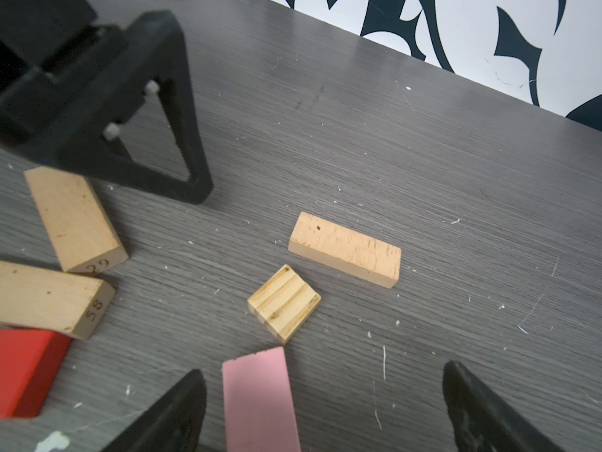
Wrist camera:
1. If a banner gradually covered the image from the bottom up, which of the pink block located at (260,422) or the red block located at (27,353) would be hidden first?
The pink block
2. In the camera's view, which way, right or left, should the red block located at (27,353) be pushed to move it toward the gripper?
Right
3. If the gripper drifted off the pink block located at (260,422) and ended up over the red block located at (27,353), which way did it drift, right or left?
Left
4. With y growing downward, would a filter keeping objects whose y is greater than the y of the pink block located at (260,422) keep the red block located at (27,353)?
No
